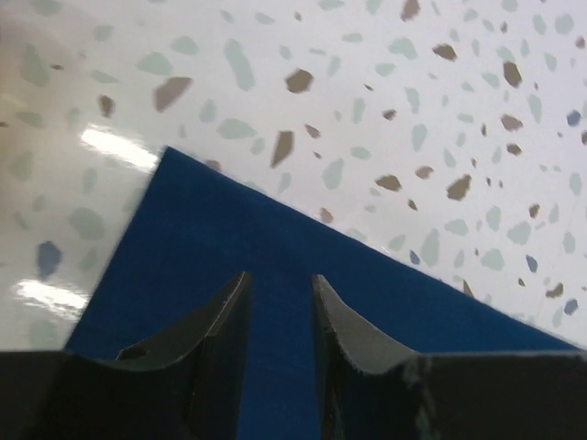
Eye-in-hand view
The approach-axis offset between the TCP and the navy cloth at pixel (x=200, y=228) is 0.060 metres.
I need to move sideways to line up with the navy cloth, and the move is 0.051 metres to the left.
